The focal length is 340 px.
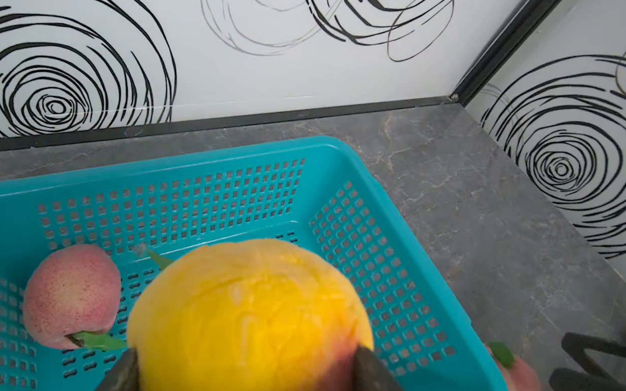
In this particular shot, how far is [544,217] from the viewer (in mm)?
631

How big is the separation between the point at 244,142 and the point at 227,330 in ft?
1.357

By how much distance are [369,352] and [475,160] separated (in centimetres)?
62.2

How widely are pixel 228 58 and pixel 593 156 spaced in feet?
2.031

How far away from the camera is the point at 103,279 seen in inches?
9.33

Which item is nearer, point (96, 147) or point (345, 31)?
point (96, 147)

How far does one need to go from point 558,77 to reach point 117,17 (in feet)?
2.360

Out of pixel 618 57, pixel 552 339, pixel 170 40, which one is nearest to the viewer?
pixel 170 40

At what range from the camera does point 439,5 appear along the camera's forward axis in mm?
577

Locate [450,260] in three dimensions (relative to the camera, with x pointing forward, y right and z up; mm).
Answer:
(498, 172, -78)

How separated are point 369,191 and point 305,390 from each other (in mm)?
285

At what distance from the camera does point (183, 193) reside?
298 millimetres

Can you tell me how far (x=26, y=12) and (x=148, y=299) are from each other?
0.364 m

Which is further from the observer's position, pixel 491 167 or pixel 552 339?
pixel 491 167

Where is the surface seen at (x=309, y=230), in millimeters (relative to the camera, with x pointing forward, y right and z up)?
(414, -8, -38)

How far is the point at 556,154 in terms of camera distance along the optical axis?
2.309 feet

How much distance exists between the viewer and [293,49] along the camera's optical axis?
0.487 metres

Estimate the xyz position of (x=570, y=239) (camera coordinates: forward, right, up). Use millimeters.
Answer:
(623, 385, -59)

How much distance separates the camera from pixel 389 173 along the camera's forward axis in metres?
0.550

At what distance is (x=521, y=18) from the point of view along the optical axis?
67.6cm

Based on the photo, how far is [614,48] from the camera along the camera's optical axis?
617mm

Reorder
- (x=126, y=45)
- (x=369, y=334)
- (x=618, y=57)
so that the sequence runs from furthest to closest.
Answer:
(x=618, y=57) > (x=126, y=45) > (x=369, y=334)

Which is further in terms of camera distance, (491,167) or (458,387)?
(491,167)
